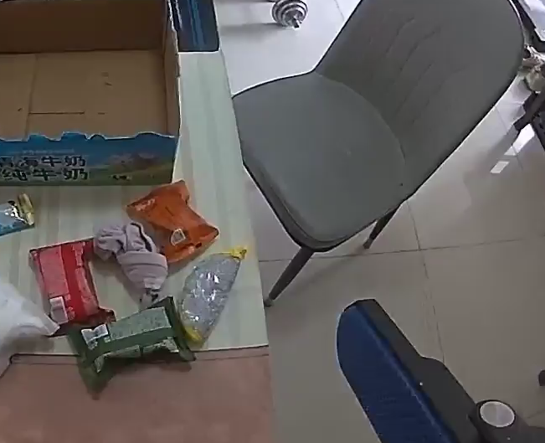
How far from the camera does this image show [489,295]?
138.7cm

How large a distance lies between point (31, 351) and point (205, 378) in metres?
0.18

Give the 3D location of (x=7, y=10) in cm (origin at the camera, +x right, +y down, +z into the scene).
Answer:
(-33.7, -27.4, 57.0)

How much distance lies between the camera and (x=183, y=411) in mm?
491

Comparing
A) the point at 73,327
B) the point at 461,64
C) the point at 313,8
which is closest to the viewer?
the point at 73,327

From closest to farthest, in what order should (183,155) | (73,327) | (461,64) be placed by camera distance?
(73,327) → (183,155) → (461,64)

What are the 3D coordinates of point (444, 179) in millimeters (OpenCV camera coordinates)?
(528, -110, 1519)

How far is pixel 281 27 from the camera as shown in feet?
5.56

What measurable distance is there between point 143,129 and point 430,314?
0.98m

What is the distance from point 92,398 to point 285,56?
4.519 feet

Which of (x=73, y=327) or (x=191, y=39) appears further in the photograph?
(x=191, y=39)

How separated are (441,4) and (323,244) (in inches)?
19.22

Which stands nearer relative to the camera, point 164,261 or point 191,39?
point 164,261

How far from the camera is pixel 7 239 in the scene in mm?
536

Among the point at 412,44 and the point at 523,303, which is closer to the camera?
the point at 412,44

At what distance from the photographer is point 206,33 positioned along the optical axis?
1.48 m

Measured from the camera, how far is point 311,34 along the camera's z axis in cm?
171.0

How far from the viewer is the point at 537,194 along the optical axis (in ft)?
5.25

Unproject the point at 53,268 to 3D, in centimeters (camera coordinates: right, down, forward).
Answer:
(-22.6, 5.3, 50.8)

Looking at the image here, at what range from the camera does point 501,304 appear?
1.38 m

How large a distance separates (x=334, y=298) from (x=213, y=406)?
0.81 meters

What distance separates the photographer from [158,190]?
23.08 inches

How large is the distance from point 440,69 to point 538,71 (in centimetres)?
122.1
